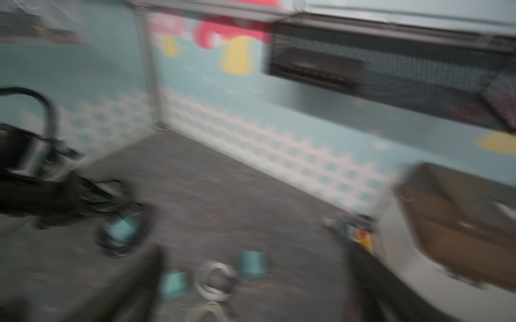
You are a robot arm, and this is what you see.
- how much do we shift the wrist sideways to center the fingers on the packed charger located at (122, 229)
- The left/right gap between the gripper fingers and the packed charger located at (122, 229) measures 279 millimeters left.
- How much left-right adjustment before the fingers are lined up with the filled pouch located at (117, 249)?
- The sideways correction needed to align the end effector with the filled pouch located at (117, 249) is 268 millimeters left.
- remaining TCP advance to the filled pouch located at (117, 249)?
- In the pointing direction, the distance still to close between the jaws and the filled pouch located at (117, 249) is 174 millimeters.
